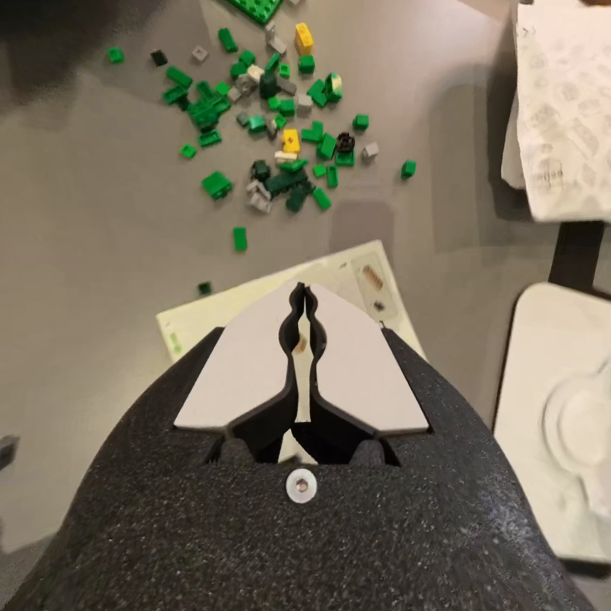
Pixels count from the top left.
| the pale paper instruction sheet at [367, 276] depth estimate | 21 centimetres |
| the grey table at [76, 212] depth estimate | 18 centimetres |
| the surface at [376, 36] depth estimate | 22 centimetres |
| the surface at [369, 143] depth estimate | 21 centimetres |
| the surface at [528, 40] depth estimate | 20 centimetres |
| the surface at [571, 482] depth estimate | 23 centimetres |
